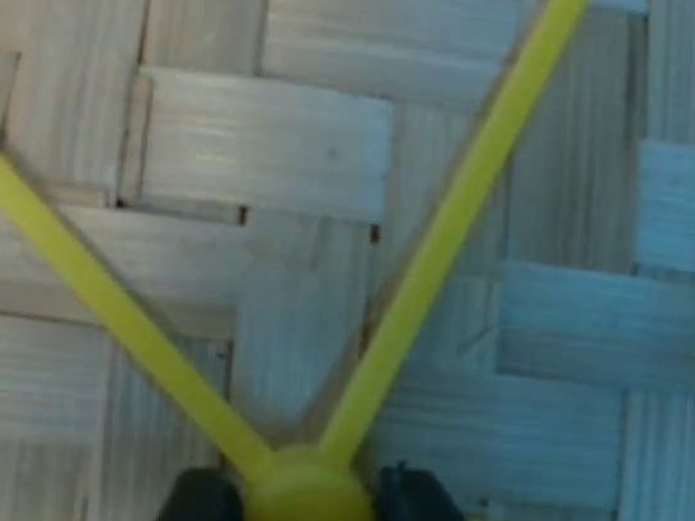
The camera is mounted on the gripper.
Distance from the spot at pixel (257, 432) to the spot at pixel (432, 184) (centimeters)? A rough figure will do. Number only.
Answer:
3
Depth to the spot at pixel (215, 436), please. Measure in centimeters. A rough figure will do. Number only.
Answer:
12
Where along the depth axis is the spot at pixel (342, 356), counting from the camera (centimeters)? A rough figure will do. Number only.
Answer:
13
what depth is the spot at pixel (114, 407) at
Measure in centimeters. A rough figure will do. Number only.
Answer:
13
Tell me the distance from the viewpoint to the spot at pixel (191, 477). Measure in centimeters. A rough figure will do. Number only.
Answer:
11
Report the point-to-point distance between the spot at pixel (191, 477) and the spot at pixel (342, 356). Measure in centimeters. A rough figure will do. Number only.
Answer:
2
Please tell me the depth of the spot at pixel (257, 432) as seen from the camera. Measure in centimeters. A rough figure will do. Number only.
Answer:
12
